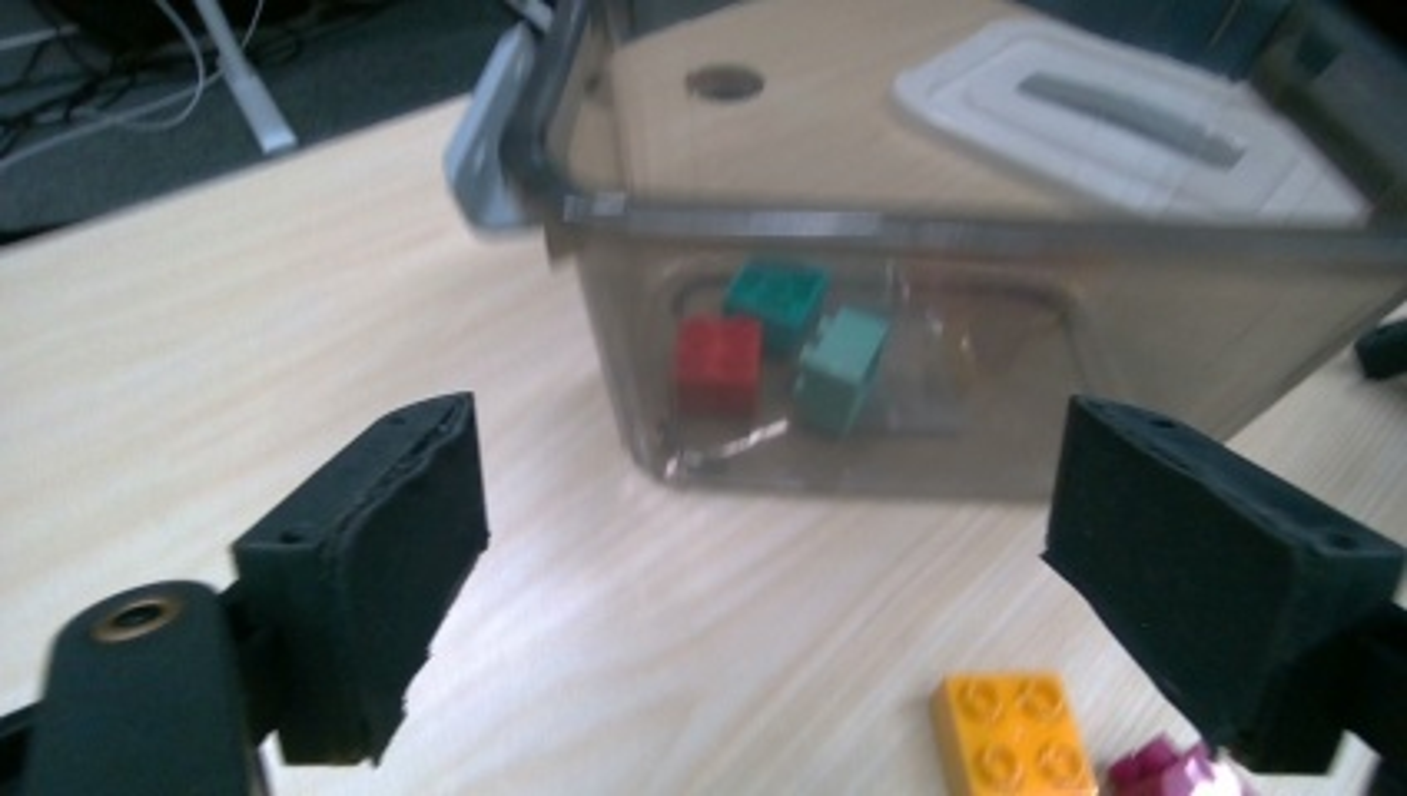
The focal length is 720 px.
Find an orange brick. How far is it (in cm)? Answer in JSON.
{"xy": [1003, 721], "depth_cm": 18.8}
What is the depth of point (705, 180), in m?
0.30
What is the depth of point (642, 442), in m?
0.24
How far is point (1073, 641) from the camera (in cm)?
22.3
